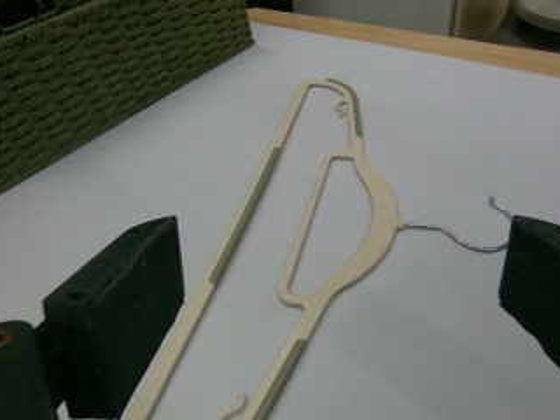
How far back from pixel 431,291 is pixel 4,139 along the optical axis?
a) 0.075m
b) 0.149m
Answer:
b
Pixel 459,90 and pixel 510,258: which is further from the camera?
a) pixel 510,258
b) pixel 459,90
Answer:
b
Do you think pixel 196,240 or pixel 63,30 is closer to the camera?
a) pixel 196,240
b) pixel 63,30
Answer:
a
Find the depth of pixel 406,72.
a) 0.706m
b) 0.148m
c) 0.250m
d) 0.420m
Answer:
d
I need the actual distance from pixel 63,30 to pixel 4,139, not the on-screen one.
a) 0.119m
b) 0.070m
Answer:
a
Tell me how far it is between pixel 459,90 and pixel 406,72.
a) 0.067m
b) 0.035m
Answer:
a
